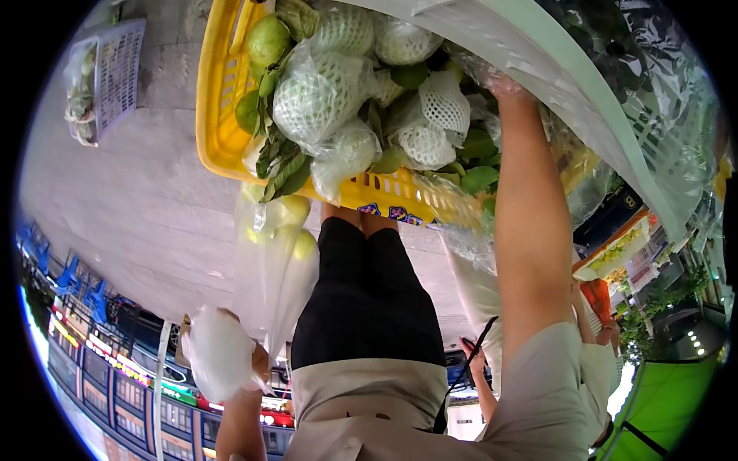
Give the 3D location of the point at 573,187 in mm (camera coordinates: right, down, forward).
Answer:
(359, -83, 324)

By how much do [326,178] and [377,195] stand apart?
99mm

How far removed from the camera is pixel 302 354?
43.0 centimetres

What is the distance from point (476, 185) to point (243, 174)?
1.317 ft

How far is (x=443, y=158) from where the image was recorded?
13.25 inches

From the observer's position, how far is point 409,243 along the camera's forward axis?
1.395 metres

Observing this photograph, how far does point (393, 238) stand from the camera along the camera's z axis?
67.4 centimetres

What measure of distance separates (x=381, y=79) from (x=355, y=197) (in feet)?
0.610

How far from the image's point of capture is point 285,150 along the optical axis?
26.5 centimetres

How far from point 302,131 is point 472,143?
1.036 feet

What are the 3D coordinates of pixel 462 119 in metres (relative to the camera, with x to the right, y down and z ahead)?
(0.125, -0.171, 0.317)

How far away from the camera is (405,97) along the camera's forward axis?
339mm

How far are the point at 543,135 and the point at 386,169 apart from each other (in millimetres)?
250

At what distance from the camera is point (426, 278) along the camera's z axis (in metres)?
1.658

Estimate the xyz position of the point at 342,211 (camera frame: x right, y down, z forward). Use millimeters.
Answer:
(-98, -52, 617)

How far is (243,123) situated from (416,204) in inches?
12.21

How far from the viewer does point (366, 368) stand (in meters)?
0.390

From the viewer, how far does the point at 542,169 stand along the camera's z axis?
0.240 m
